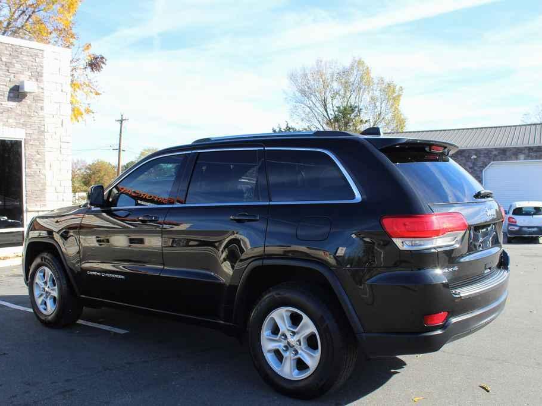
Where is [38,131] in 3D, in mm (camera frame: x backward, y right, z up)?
(-13237, -5763, 1788)

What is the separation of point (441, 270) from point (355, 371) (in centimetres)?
142

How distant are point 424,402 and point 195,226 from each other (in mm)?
2159

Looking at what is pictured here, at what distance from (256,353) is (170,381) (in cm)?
78

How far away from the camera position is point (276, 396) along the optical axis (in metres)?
3.91

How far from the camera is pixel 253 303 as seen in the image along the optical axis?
13.8ft

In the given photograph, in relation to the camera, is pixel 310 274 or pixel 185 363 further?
pixel 185 363

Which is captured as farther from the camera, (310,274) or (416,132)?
(416,132)

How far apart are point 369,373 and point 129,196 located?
8.87 feet

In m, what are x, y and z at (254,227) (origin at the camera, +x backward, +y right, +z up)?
(-4.02, -0.13, -0.18)

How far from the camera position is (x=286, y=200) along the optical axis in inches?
157

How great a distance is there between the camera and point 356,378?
4242 mm

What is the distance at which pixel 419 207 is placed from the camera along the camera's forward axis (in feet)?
11.3

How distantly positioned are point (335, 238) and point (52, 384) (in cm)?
248

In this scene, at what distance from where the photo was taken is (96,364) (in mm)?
4629

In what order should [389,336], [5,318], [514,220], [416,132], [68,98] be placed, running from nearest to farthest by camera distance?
[389,336] → [5,318] → [68,98] → [514,220] → [416,132]

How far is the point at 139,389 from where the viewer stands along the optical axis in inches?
159

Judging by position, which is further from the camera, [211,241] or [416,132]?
[416,132]

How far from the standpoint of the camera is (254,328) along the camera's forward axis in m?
3.99

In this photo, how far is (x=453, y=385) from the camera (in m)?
4.09

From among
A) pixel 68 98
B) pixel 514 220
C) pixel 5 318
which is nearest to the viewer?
pixel 5 318

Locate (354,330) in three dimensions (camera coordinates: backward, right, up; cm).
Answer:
(-355, 55, -84)

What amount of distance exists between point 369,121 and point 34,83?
115 feet
